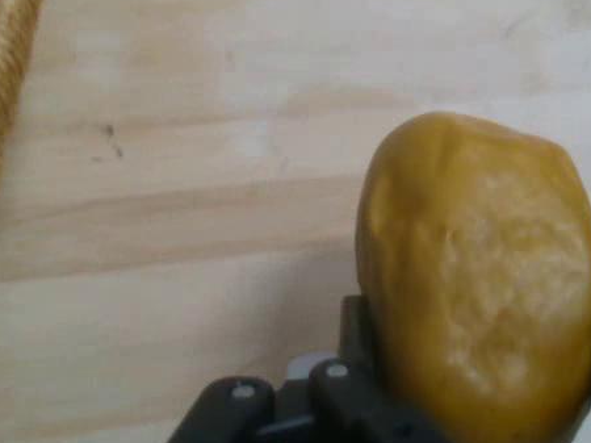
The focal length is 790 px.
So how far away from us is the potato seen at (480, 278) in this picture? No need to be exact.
Approx. 15 cm
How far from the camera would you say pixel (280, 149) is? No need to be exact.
Approx. 27 cm
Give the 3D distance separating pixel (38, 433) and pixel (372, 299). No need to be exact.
Approx. 13 cm
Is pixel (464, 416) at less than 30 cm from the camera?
Yes
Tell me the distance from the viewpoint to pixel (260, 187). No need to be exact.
Approx. 27 cm
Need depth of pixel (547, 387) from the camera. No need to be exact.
Approx. 14 cm
